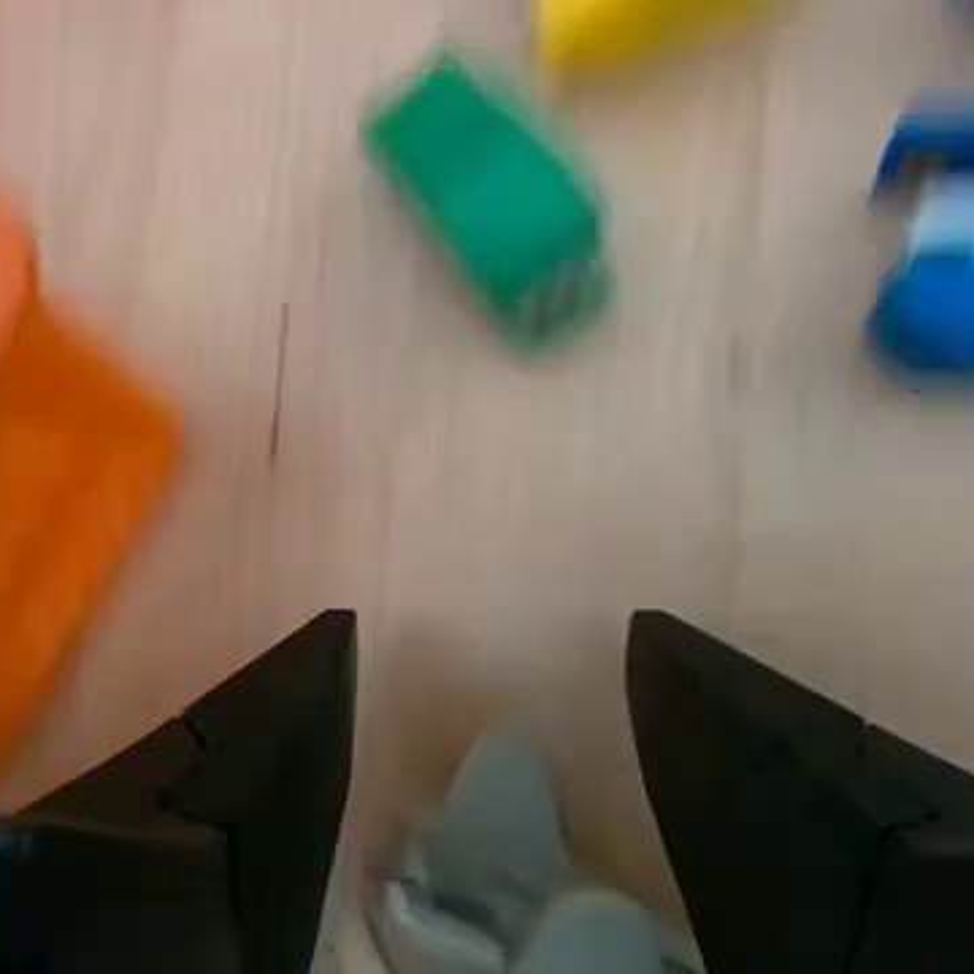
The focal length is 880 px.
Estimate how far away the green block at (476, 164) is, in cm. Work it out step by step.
Physical size ≈ 4.2 cm
Edges: (413, 79), (591, 319)
Apparent size = √((591 − 413)² + (319 − 79)²) = 299 px
Depth = focal length × physical size ÷ apparent size = 880 × 4.2 ÷ 299 = 12.4 cm
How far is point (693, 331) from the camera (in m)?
0.120
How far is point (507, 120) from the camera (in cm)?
11.6
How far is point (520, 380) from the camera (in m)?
0.125
